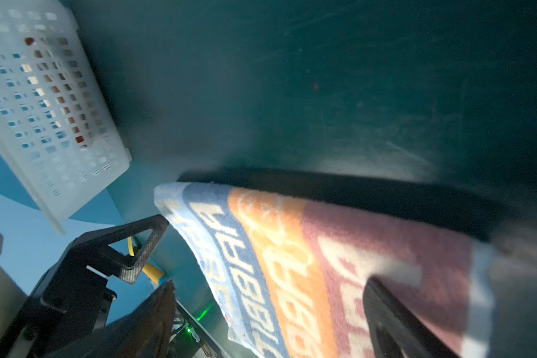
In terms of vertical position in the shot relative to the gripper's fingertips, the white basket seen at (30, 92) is further up.
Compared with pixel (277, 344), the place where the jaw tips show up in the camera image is higher.
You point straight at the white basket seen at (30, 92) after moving 223mm left and 61mm up.
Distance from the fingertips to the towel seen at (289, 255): 40mm.
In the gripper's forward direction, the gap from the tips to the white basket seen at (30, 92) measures 156mm.
